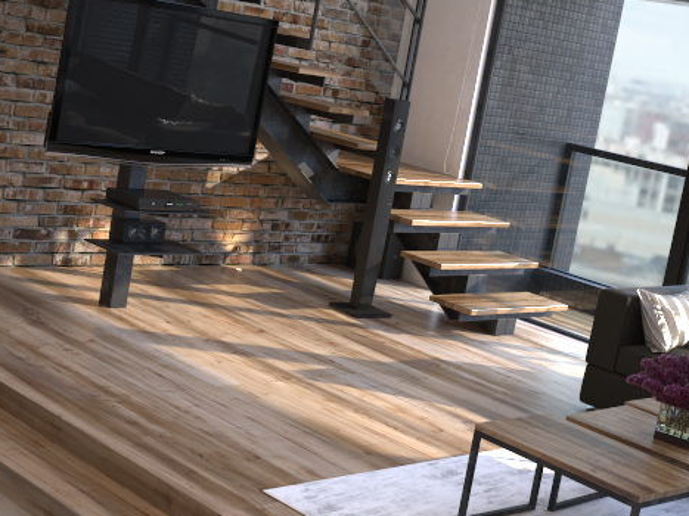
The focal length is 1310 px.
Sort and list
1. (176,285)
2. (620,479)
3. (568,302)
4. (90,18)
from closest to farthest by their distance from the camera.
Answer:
(620,479) → (90,18) → (176,285) → (568,302)

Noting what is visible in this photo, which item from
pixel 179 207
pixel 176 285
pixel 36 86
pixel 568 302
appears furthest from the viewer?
pixel 568 302

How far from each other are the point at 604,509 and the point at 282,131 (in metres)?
3.35

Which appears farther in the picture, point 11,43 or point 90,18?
point 11,43

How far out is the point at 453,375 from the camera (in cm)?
631

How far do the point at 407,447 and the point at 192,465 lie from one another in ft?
3.18

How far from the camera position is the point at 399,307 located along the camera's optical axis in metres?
7.63

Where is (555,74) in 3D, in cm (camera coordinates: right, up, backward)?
(125, 109, -773)

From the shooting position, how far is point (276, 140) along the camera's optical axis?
23.8ft

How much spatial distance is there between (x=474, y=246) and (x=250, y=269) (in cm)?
141

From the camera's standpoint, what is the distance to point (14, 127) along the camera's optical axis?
6.72 meters

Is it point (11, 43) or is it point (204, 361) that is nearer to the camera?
point (204, 361)

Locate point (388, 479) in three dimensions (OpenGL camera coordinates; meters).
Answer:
(0.16, -0.79, -4.67)

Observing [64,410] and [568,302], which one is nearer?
[64,410]

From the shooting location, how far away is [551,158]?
7.76m

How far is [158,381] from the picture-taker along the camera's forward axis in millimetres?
5376

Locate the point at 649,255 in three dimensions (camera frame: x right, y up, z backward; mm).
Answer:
(1706, 13, -7291)

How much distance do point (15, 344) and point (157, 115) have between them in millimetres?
1304

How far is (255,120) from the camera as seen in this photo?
259 inches

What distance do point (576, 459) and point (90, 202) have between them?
3831 millimetres

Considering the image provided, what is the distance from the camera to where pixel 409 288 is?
8.26 m

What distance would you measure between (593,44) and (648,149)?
28.5 inches

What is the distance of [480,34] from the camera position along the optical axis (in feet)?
26.4
